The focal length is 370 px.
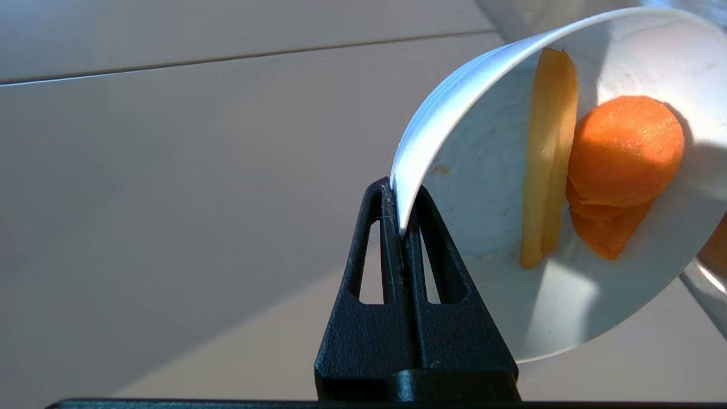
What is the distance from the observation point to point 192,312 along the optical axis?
0.729 ft

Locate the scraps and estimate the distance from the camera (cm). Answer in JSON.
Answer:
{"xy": [590, 176], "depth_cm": 13.6}

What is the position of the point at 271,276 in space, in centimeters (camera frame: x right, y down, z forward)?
(-6.1, 4.5, 24.7)

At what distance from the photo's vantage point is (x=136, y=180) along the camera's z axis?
0.24m

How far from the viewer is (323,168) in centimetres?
29.5

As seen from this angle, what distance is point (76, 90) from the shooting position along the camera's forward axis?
0.25 m

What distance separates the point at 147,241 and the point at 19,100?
120 millimetres

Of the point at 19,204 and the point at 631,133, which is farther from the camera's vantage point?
the point at 19,204

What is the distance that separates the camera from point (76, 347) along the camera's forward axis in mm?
197

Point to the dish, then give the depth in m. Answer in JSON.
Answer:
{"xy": [567, 187], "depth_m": 0.151}

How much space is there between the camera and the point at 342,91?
33.6 cm

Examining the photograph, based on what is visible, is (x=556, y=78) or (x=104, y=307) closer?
(x=556, y=78)

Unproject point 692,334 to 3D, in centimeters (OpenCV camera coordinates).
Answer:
(33.6, 12.8, 37.7)

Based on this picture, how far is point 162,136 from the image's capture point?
0.838 feet

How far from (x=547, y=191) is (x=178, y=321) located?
0.682 feet

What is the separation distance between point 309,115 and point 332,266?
5.11 inches

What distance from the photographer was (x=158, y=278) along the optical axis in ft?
0.73

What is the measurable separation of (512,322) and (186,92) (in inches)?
10.44

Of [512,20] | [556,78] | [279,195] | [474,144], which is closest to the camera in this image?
[556,78]
